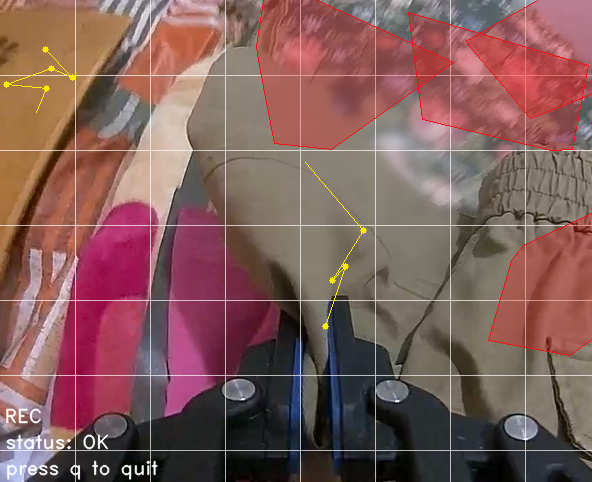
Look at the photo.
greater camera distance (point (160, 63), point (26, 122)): Point (160, 63).
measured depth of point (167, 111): 0.375 metres.
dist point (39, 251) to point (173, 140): 0.150 metres.
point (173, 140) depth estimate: 0.335 metres.
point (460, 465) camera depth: 0.059 metres.
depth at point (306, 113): 0.140 metres.
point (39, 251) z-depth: 0.300 metres.
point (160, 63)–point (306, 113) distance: 0.469 metres.
